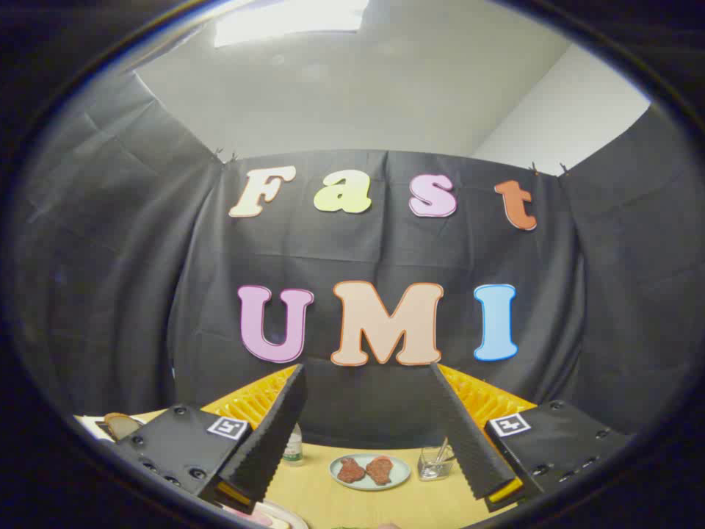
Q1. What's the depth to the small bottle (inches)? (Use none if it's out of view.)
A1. Estimated at 15.7 in.

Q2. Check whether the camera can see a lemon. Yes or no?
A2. No

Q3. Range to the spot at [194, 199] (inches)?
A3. Roughly 34.7 in.

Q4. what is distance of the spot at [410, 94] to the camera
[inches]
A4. The camera is 53.4 in from the spot at [410, 94].

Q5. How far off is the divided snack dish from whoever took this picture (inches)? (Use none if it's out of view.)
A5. none

